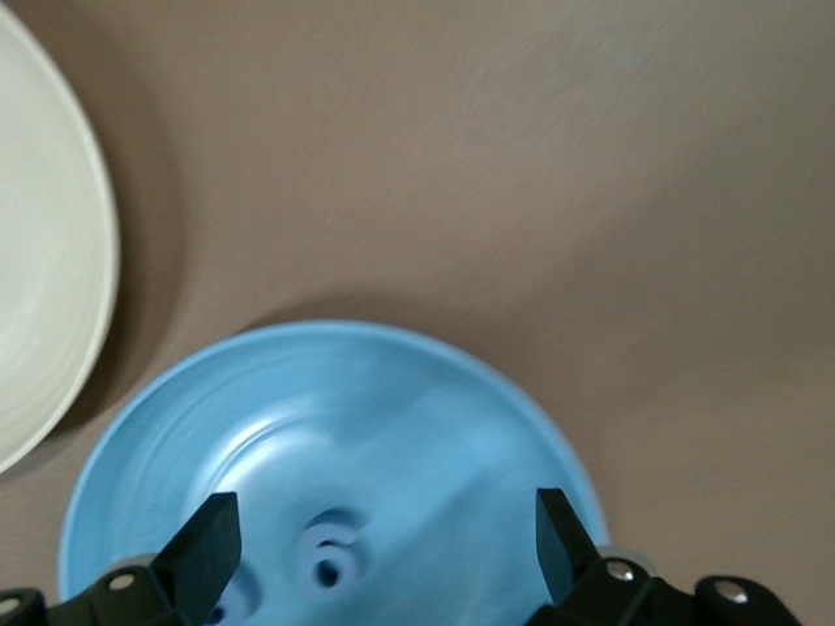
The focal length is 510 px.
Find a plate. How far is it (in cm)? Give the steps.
Position in the image: (384, 462)
Opposite edges: (82, 474), (585, 474)
Size in pixels = 585 - 82 = 503 px
True size ~ 17.7 cm
Depth = focal length * true size / size in pixels = 510 * 17.7 / 503 = 17.9 cm
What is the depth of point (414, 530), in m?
0.201
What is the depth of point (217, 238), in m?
0.195
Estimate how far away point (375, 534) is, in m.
0.201
